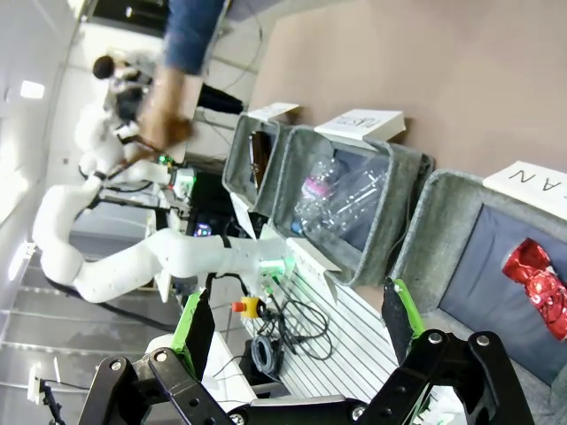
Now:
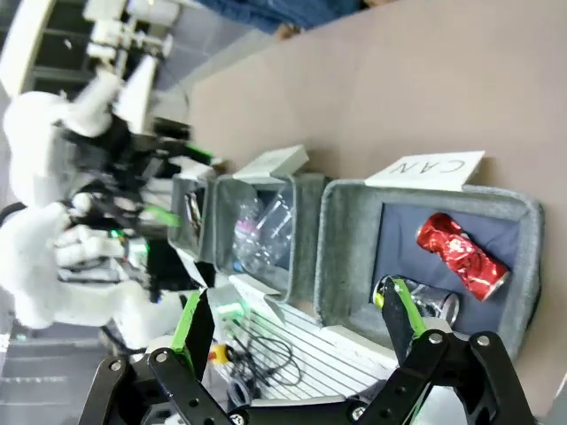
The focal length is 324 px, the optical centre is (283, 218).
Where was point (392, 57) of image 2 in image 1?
[519, 45]
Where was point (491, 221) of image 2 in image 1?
out of view
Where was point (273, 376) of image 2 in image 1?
[301, 345]
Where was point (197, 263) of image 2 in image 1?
[250, 213]
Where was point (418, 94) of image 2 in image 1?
[544, 95]
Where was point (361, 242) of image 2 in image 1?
[449, 240]
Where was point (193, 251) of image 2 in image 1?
[248, 199]
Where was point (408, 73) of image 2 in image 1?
[536, 69]
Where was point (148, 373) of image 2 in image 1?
on the gripper
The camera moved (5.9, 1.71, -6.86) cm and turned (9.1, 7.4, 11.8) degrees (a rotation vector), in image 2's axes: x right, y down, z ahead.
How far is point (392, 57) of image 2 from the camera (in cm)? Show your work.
Match in image 1: (519, 45)
Lens distortion: too large to triangulate
Estimated depth ≈ 46.9 cm
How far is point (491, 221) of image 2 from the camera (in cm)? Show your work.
Match in image 1: out of view, so can't triangulate
Estimated depth ≈ 34.2 cm
